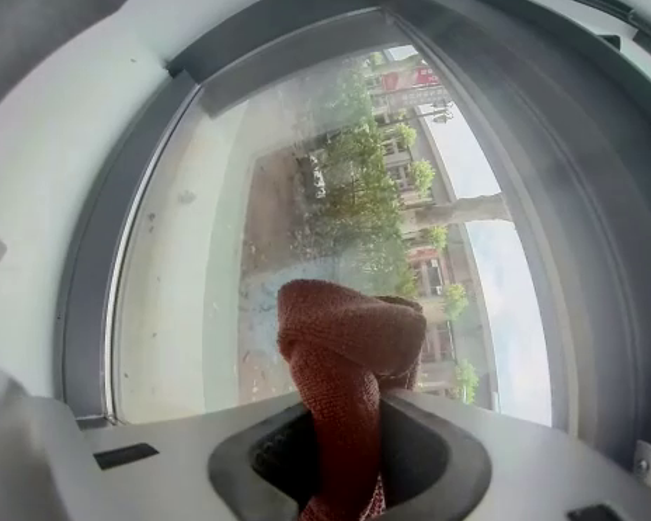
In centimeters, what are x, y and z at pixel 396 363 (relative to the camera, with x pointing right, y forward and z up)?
(3.0, 8.2, -4.5)

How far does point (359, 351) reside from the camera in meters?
0.080

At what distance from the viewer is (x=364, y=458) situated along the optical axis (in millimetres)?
64

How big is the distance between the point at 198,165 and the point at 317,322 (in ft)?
2.533

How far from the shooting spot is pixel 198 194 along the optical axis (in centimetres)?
63.5

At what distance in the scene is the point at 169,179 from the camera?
53.0cm

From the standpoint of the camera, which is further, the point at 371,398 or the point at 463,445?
the point at 371,398

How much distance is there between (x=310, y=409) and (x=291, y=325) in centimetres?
3.6

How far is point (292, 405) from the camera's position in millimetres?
76

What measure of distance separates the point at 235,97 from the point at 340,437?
0.883 meters

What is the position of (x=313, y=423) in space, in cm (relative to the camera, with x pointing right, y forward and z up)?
(-0.7, 7.3, -6.6)

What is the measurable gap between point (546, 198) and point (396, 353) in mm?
131

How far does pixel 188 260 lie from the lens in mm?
580

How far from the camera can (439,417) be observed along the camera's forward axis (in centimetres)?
5.6

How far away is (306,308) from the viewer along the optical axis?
0.296 ft

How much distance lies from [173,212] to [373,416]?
2.242ft

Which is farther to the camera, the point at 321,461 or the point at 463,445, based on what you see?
the point at 321,461

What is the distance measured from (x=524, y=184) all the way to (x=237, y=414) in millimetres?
208

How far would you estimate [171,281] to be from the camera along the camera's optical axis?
516mm

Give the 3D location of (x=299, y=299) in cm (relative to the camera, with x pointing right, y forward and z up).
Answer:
(-1.2, 9.4, -1.7)
